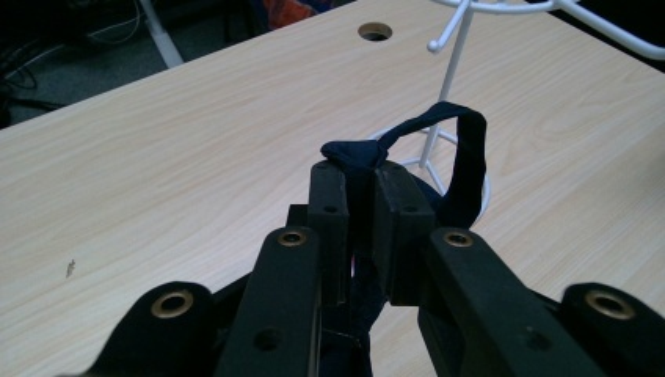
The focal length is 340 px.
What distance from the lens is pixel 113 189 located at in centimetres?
34.1

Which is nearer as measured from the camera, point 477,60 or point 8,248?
point 8,248

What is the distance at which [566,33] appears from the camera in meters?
0.494

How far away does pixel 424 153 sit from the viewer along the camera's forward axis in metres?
0.330

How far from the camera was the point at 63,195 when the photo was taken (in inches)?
13.27

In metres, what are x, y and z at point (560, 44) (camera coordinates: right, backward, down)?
(0.324, -0.480, -0.205)

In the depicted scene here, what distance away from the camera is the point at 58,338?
26.3cm

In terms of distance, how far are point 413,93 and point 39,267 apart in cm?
42.1

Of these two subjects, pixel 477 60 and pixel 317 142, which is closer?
pixel 317 142

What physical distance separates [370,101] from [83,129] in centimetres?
33.6

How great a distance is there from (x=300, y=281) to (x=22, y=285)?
0.346 meters

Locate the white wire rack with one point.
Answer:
(447, 84)

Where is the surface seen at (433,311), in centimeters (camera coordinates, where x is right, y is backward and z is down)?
(2.3, -7.8, 2.8)

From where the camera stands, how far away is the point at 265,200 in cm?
33.4

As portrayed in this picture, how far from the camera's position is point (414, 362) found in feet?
0.830

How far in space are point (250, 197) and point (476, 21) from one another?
435 mm

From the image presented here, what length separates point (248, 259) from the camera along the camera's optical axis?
0.298 meters

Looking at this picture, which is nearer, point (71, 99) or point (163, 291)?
point (163, 291)
